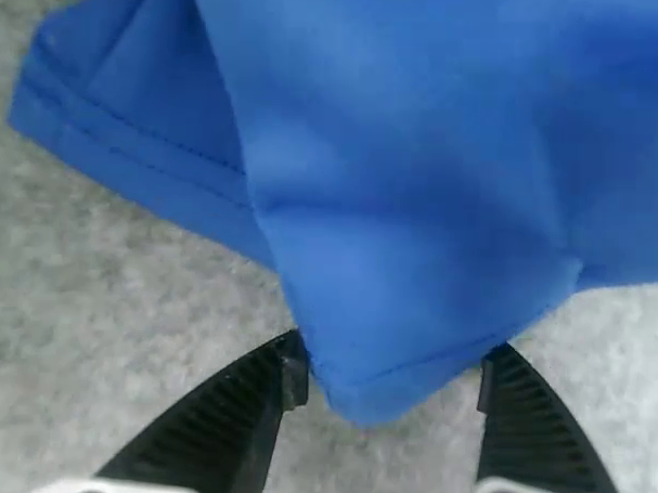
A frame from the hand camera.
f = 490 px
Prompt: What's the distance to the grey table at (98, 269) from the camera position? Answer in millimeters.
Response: 108mm

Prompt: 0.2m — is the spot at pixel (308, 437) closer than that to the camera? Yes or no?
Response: yes

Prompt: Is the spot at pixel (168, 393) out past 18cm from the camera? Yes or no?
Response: no

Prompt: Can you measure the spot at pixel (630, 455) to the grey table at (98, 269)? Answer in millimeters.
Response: 151mm

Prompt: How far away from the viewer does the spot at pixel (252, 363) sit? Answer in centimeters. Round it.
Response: 11cm

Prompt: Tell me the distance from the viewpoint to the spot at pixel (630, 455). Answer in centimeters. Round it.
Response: 14cm

